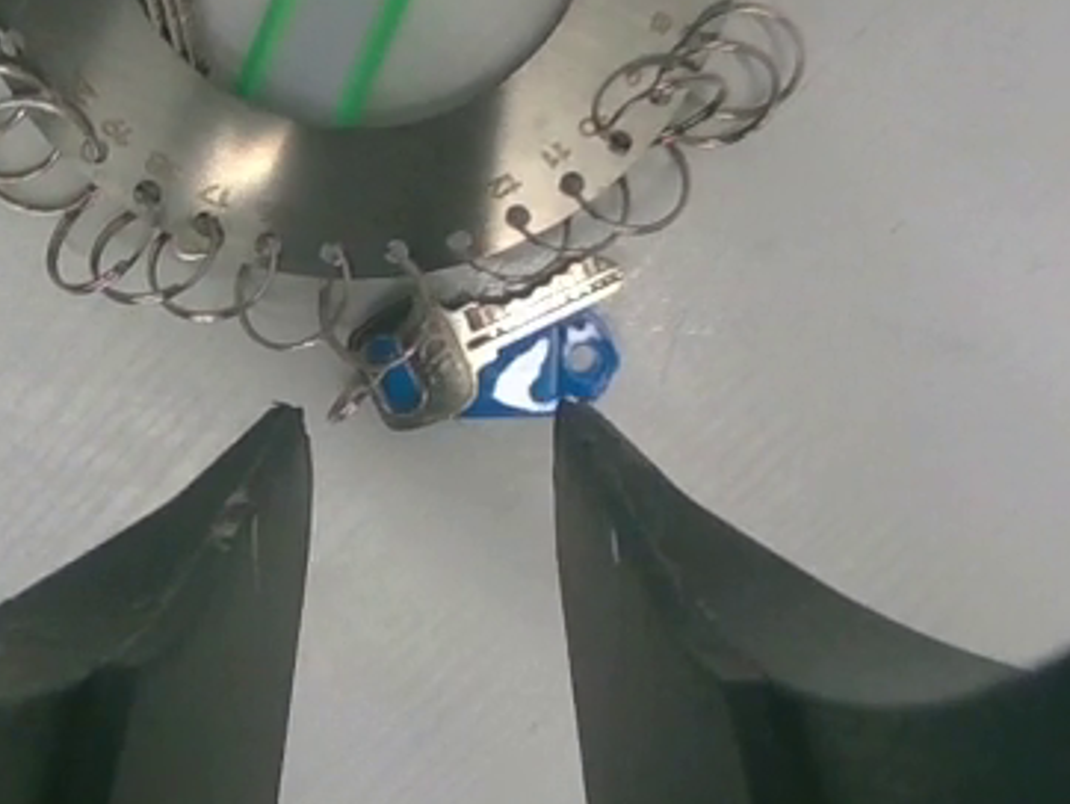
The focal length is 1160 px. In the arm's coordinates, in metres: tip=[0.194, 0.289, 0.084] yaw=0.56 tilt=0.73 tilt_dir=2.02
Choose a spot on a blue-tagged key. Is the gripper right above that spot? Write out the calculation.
Blue-tagged key: pixel (498, 350)
Going straight down, the gripper lands at: (400, 333)
Gap right in the image ≈ 0.018 m
Gap up in the image ≈ -0.004 m
Image right, in the arm's axes = (cos(yaw), sin(yaw)) = (cos(0.56), sin(0.56)) = (0.847, 0.531)
Image up, in the arm's axes = (-sin(yaw), cos(yaw)) = (-0.531, 0.847)
Move = gap right · image right + gap up · image up = 0.018 · (0.847, 0.531) + (-0.004) · (-0.531, 0.847) = (0.017, 0.006) m
Target = tip + move = (0.194, 0.289) + (0.017, 0.006) = (0.211, 0.295) m
Distance to move = √(0.017² + 0.006²) = 0.018 m
Lined up (within 0.02 m)? 0.018 < 0.02, so yes
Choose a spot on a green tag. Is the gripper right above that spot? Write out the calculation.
Green tag: pixel (326, 4)
Going straight down, the gripper lands at: (400, 333)
Gap right in the image ≈ -0.012 m
Gap up in the image ≈ 0.060 m
Image right, in the arm's axes = (cos(yaw), sin(yaw)) = (cos(0.56), sin(0.56)) = (0.847, 0.531)
Image up, in the arm's axes = (-sin(yaw), cos(yaw)) = (-0.531, 0.847)
Move = gap right · image right + gap up · image up = -0.012 · (0.847, 0.531) + 0.060 · (-0.531, 0.847) = (-0.042, 0.044) m
Target = tip + move = (0.194, 0.289) + (-0.042, 0.044) = (0.152, 0.333) m
Distance to move = √((-0.042)² + 0.044²) = 0.061 m
Lined up (within 0.02 m)? 0.061 ≥ 0.02, so no
